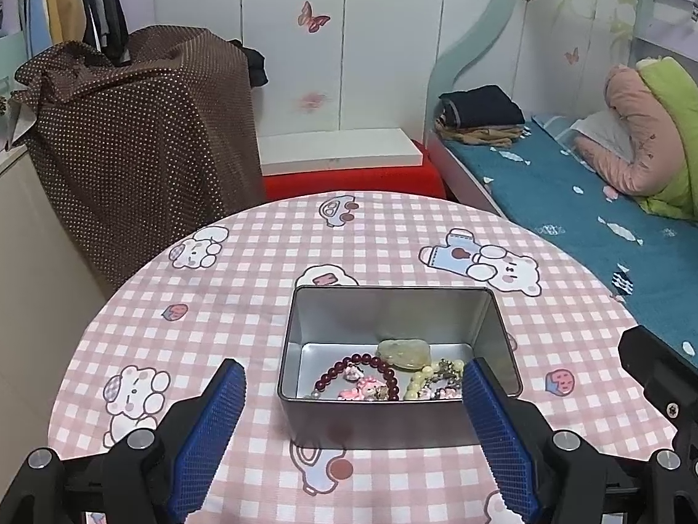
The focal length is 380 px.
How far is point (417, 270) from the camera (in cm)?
39.2
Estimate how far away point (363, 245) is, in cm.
42.2
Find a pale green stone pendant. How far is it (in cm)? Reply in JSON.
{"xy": [403, 353], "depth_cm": 29.6}
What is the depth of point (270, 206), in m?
0.482
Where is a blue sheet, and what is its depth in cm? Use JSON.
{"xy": [632, 248], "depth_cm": 91.9}
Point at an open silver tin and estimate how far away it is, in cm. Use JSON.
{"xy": [392, 304], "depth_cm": 28.0}
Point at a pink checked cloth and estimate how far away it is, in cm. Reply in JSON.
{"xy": [245, 323], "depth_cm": 33.2}
